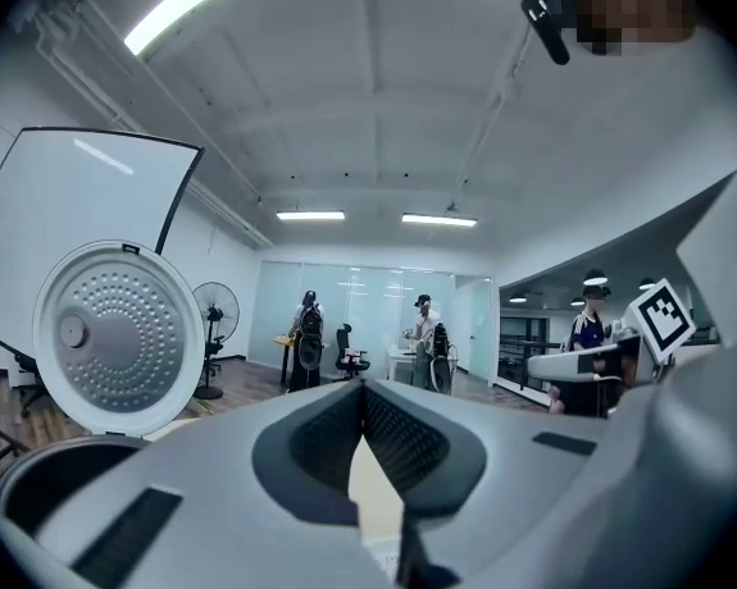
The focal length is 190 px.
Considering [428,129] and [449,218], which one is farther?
[449,218]

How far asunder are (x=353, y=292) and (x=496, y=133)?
3.645 meters

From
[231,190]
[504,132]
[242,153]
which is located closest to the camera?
[504,132]

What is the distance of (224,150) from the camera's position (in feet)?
7.543

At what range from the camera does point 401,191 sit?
309.7 centimetres

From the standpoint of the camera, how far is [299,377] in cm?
245.4

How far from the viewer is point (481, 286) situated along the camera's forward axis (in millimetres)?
4182

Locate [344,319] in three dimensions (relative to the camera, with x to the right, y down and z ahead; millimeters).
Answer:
(-486, 506, 3833)

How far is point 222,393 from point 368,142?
4037mm

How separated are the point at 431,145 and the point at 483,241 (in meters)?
2.588

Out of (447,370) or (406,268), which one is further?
(406,268)

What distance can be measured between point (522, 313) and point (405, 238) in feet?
17.421

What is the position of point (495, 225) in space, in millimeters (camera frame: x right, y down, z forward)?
(2984, -1569, 3937)

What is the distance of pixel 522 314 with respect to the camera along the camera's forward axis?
5.875m

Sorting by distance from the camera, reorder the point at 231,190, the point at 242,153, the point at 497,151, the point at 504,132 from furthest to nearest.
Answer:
1. the point at 231,190
2. the point at 242,153
3. the point at 497,151
4. the point at 504,132

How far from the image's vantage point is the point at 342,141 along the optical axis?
2.400 metres

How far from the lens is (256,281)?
4.067m

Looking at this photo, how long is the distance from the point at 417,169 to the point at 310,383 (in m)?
3.795

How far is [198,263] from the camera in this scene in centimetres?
254.5

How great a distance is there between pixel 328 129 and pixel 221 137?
178.9cm

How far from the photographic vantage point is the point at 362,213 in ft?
13.318

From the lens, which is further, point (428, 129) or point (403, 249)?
point (403, 249)

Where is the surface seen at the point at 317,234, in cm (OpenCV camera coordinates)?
(-117.4, -137.2, 420.9)
